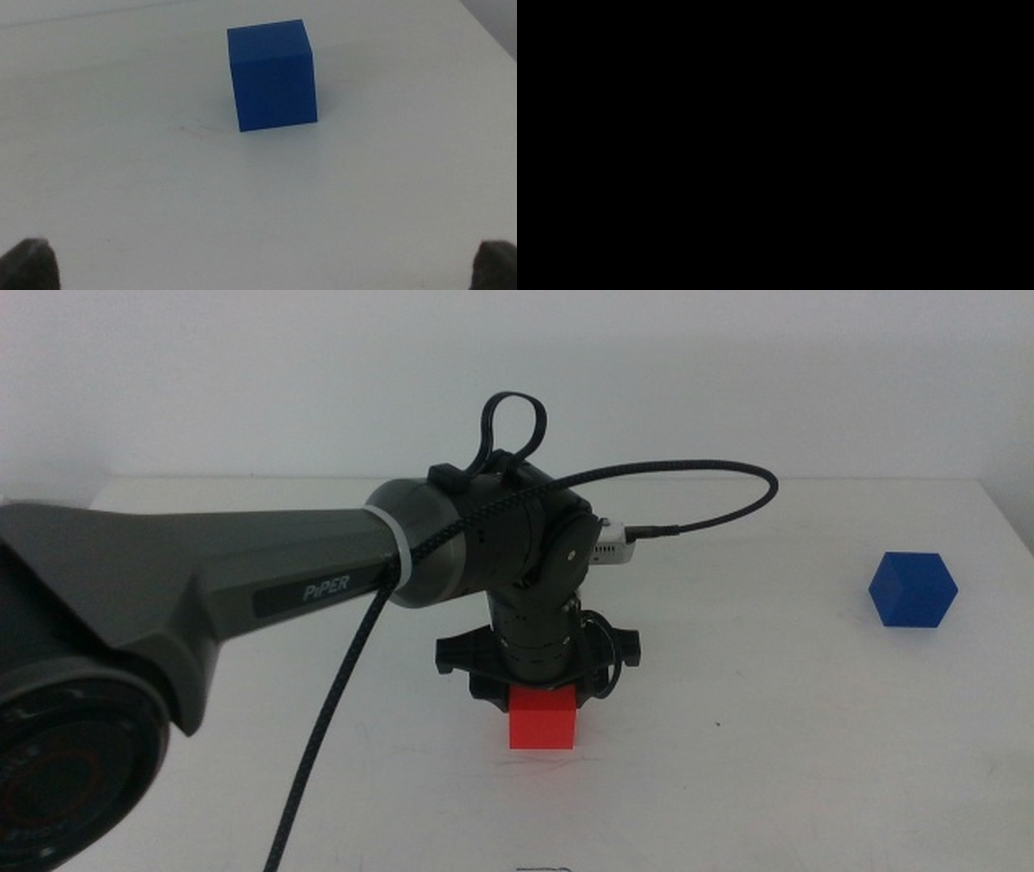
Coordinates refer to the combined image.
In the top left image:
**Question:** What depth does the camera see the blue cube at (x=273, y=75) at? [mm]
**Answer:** 414 mm.

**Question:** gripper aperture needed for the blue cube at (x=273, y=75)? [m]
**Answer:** 0.05 m.

